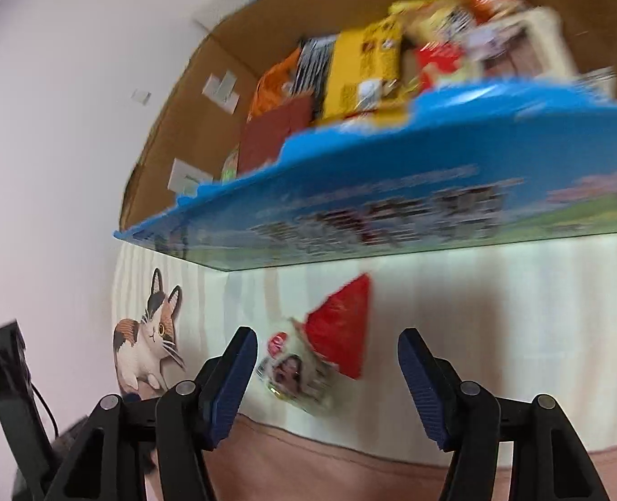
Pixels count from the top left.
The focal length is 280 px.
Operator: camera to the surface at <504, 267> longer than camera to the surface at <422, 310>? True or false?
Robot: false
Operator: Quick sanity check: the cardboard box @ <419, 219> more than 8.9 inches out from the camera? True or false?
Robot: false
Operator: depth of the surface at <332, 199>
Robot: 3.5 inches
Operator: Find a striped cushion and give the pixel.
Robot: not in frame
